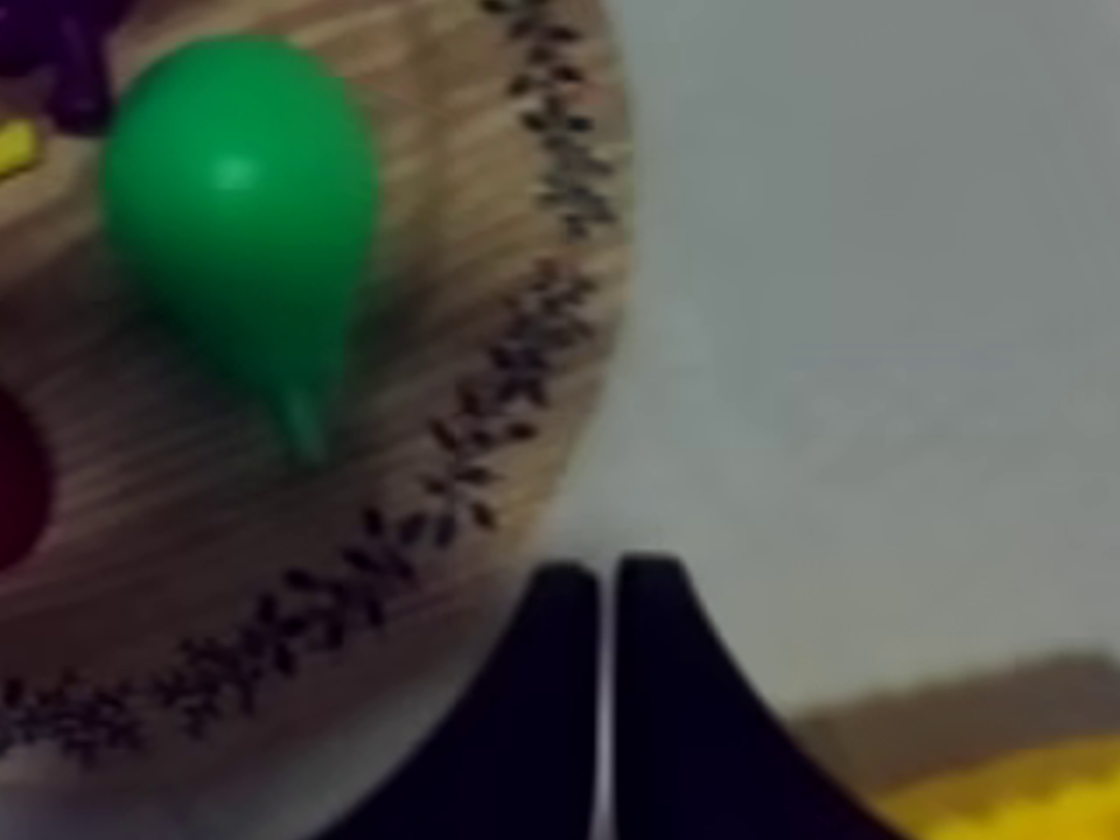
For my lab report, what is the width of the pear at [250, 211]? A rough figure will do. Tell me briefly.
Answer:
Width-wise, the pear at [250, 211] comes in at 0.07 m.
